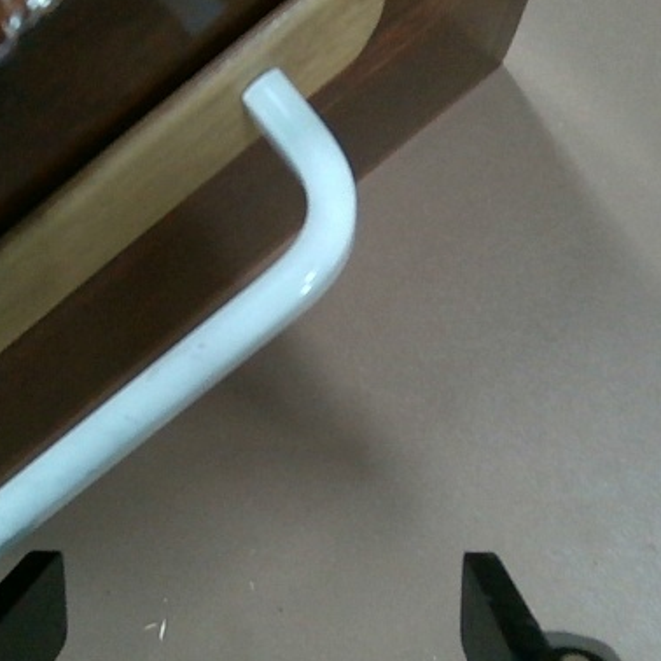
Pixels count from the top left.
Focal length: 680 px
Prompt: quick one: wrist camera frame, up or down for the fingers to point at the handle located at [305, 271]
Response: up

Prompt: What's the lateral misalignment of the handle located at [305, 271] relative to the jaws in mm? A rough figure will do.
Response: right by 11 millimeters

